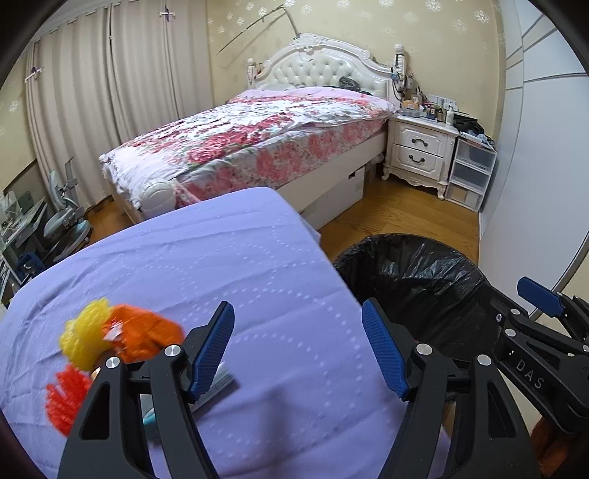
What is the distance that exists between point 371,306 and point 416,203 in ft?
5.242

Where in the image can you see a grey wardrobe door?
(534, 147)

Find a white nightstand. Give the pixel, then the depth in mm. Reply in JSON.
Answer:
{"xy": [420, 151], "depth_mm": 1370}

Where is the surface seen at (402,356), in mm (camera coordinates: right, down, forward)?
(39, 40, 70)

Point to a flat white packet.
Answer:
(217,385)

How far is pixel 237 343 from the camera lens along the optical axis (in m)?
0.162

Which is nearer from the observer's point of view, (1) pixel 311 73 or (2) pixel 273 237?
(2) pixel 273 237

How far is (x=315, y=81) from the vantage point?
181.5cm

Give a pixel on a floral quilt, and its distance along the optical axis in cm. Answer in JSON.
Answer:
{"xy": [243, 140], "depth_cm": 64.3}

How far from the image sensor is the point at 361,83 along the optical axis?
1584 millimetres

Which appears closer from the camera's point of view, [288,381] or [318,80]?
[288,381]

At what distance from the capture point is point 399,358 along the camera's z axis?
0.070 metres

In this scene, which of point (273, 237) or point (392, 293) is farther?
point (392, 293)

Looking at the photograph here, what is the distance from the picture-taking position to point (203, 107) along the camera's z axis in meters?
2.456

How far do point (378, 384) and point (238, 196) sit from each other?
1.033 ft

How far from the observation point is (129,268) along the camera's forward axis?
235mm

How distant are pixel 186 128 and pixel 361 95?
122.0cm

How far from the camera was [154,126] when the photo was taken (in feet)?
6.692

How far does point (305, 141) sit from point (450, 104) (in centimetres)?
153.5

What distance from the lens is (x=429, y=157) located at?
135.0 cm

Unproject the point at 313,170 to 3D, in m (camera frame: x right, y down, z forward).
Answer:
(0.070, -0.337, 0.951)
